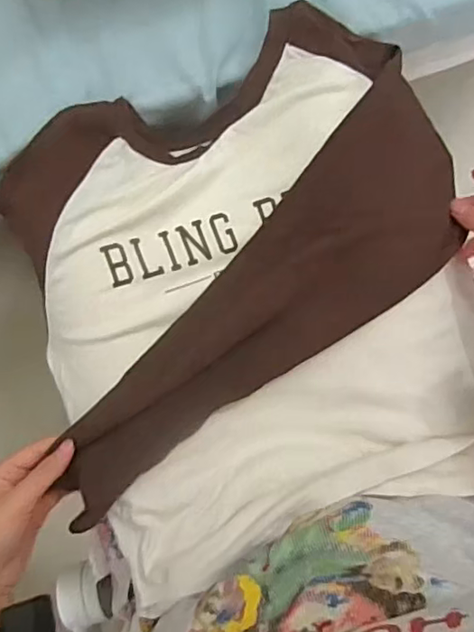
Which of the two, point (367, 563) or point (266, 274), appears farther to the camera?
point (266, 274)

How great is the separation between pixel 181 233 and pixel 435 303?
0.21 meters

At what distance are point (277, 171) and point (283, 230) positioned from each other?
4.9 cm

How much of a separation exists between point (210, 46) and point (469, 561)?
1.391 ft

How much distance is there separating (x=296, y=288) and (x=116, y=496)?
8.61 inches

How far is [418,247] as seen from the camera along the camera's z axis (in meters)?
0.41

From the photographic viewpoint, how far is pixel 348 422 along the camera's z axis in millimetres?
443

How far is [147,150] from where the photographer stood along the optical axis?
0.47 metres

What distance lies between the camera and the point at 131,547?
45.1 cm

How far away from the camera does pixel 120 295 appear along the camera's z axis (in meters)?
0.44

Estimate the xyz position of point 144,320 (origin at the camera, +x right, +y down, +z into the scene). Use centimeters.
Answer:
(-7.2, 0.3, 44.5)

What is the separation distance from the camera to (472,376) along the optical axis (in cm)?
44.4

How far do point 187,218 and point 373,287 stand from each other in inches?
6.19

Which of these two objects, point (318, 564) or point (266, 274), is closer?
point (318, 564)

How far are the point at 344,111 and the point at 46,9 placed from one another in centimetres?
24.1

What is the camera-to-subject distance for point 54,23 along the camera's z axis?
1.425 feet

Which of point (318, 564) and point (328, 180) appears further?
point (328, 180)

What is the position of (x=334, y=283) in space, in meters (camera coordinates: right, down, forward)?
(0.077, -0.026, 0.428)

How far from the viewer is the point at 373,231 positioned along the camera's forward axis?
414mm

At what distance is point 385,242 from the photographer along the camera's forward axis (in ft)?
1.36

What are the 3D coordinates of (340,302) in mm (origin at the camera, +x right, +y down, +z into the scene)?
(82, -11, 432)
